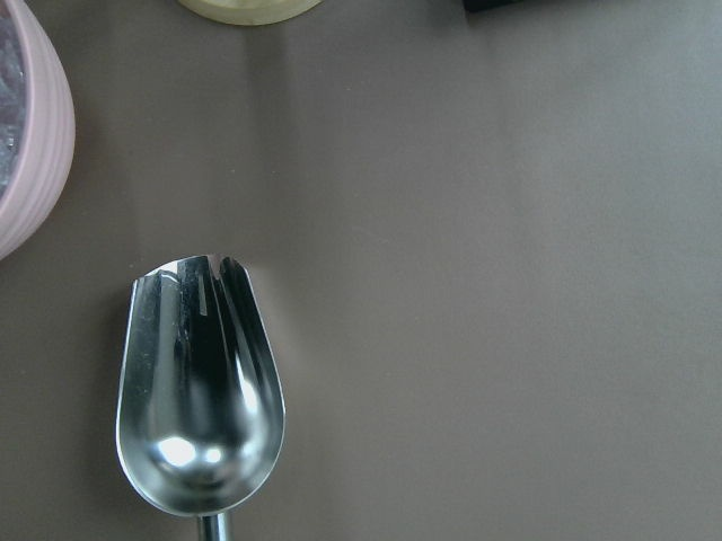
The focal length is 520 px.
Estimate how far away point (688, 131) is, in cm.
31.8
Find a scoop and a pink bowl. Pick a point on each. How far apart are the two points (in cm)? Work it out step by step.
Scoop: pixel (201, 389), depth ≈ 30.4 cm
Pink bowl: pixel (28, 135), depth ≈ 23.4 cm
Offset across the image ≈ 14.2 cm
Depth offset = 30.4 - 23.4 = 7.0 cm
Total distance = sqrt(offset across the image^2 + depth offset^2) = sqrt(14.2^2 + 7.0^2) = 15.8 cm
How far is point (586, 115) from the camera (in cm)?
32.0
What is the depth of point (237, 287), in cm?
31.7
